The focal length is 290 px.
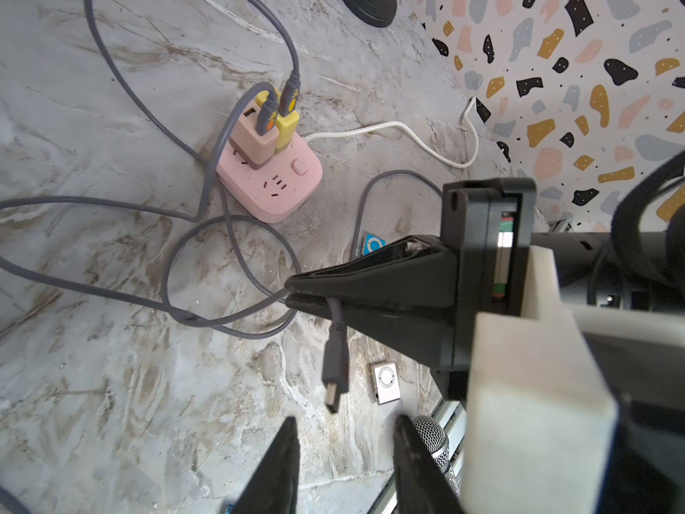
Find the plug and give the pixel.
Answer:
(336, 373)

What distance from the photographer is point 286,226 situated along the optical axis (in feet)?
1.101

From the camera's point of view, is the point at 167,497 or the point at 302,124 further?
the point at 302,124

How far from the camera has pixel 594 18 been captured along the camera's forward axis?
1.481ft

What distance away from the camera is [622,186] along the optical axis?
51.3 cm

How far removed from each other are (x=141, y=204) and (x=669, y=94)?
71.8cm

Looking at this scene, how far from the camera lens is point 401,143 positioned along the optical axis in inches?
17.98

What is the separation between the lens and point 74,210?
25.3cm

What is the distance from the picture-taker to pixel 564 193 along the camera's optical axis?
580 mm

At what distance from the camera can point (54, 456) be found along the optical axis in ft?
0.678

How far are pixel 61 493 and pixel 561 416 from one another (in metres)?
0.316

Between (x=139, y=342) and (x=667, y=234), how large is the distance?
340 mm

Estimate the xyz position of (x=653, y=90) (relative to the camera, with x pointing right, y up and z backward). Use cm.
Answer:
(47.2, 23.7, -44.2)

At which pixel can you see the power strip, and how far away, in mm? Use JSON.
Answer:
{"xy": [271, 177], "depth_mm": 312}

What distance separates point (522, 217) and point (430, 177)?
377mm

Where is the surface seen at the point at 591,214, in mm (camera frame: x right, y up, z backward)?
(490, 78, -564)

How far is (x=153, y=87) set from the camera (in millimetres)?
313

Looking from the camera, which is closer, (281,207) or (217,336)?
(217,336)

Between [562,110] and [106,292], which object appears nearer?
[106,292]
